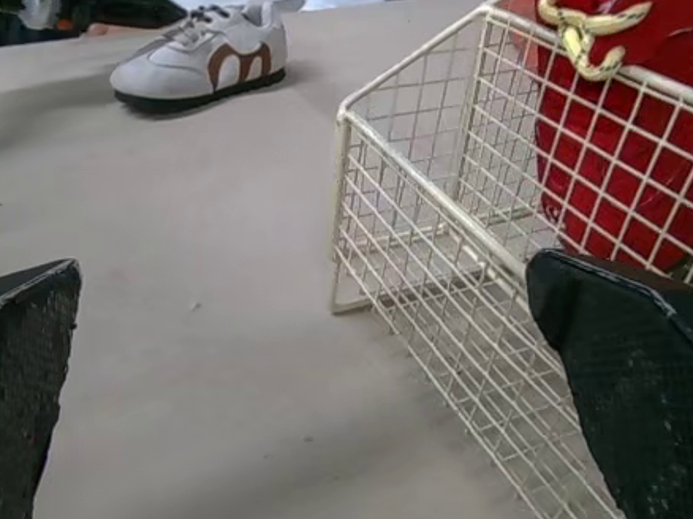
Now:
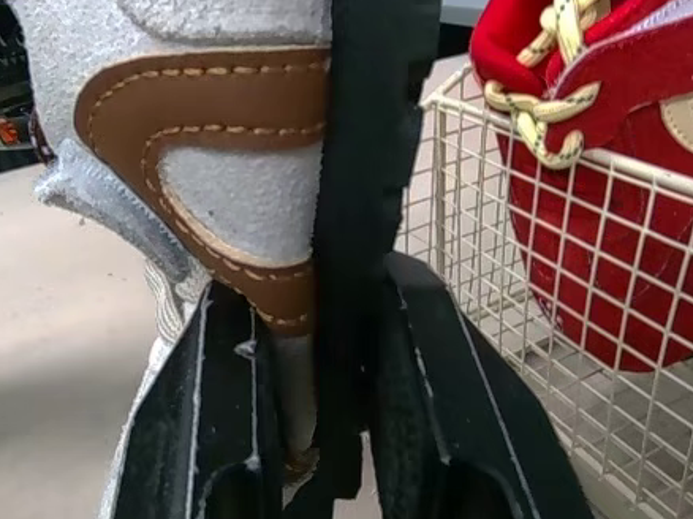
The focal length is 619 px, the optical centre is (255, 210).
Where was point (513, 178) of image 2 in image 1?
[548, 89]
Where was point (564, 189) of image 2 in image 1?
[594, 101]
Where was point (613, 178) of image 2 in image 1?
[643, 93]
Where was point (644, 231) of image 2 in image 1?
[662, 143]
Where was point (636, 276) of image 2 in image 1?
[646, 183]
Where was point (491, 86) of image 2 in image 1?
out of view
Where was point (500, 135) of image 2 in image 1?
[543, 49]
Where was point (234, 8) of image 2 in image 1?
moved
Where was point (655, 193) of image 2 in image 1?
[680, 109]
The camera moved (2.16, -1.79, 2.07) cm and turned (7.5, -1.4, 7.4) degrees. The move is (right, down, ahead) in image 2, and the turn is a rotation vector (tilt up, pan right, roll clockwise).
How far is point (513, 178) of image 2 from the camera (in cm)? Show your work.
Match in image 1: (548, 89)
Lens distortion: small
With the camera's turn undone = (548, 89) rotated by (-7.5, 1.4, -7.4) degrees = (548, 133)
Disparity in y = 133 - 178 = -45 px
Pixels from centre = 133 - 210 = -77 px
Depth = (focal length * move down - pixels from centre * move ahead) / disparity = (619 * (-1.79) - (-77) * 2.07) / (-45) = (-1108.01 - (-159.39)) / (-45) = -948.62 / (-45) = 21.1 cm
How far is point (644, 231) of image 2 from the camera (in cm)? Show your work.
Match in image 1: (662, 143)
Lens distortion: too large to triangulate
Estimated depth ~ 15.8 cm
